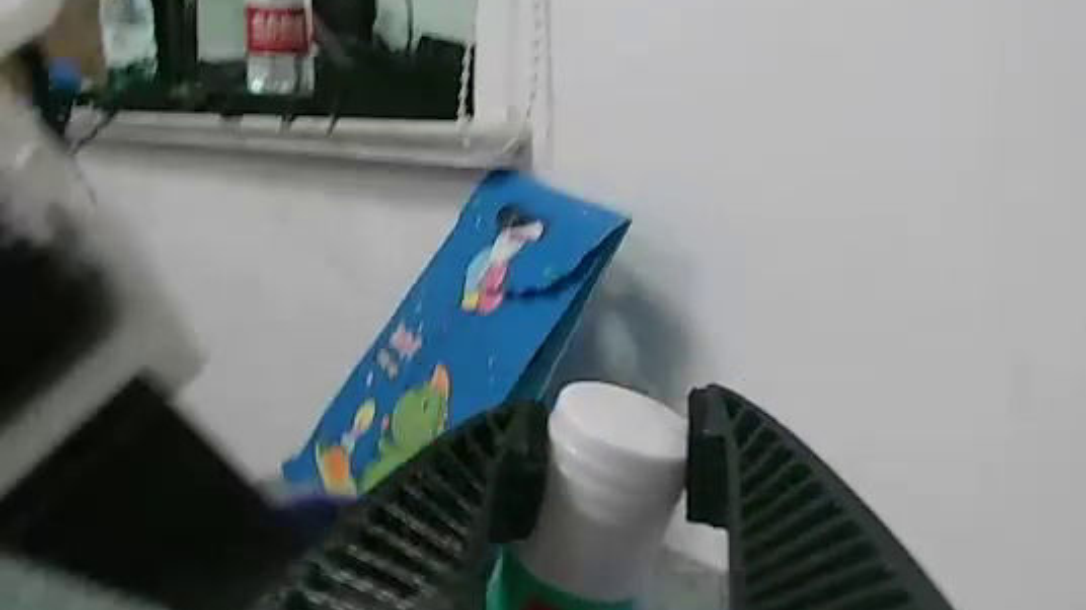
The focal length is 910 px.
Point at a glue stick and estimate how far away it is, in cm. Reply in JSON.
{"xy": [560, 594], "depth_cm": 12.0}
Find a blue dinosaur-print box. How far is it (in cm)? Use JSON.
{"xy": [475, 337], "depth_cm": 57.4}
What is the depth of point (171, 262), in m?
1.085
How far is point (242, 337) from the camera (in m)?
0.976
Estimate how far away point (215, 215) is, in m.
1.013
